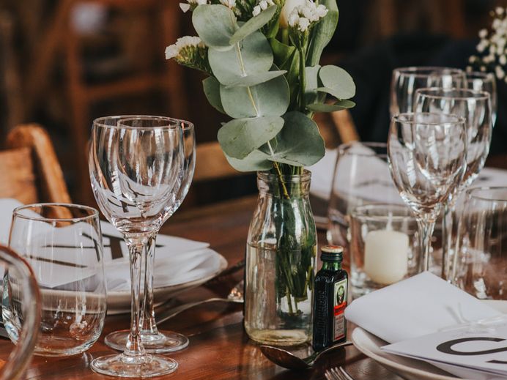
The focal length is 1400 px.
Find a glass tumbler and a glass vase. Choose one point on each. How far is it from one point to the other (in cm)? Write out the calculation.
Glass tumbler: pixel (63, 274), depth ~ 110.9 cm
Glass vase: pixel (280, 263), depth ~ 118.2 cm
Offset in the image plane ~ 17.2 cm
Depth offset = 118.2 - 110.9 = 7.3 cm
Straight-line distance = sqrt(offset in the image plane**2 + depth offset**2) = sqrt(17.2**2 + 7.3**2) = 18.7 cm
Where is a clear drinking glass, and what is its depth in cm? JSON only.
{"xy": [135, 210], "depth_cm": 112.7}
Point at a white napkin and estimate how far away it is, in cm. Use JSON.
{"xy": [415, 309], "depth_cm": 118.0}
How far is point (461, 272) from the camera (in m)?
1.26
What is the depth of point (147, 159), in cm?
111.3
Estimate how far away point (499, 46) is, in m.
1.62
